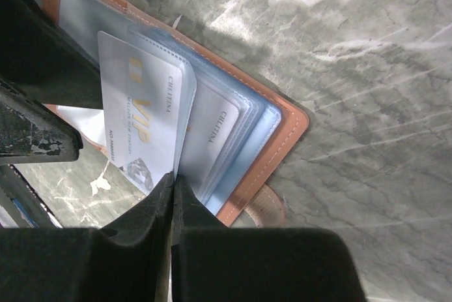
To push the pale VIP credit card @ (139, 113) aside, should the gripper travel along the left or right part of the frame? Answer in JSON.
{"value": "left"}
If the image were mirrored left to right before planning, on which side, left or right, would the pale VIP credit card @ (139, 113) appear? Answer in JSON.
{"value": "right"}
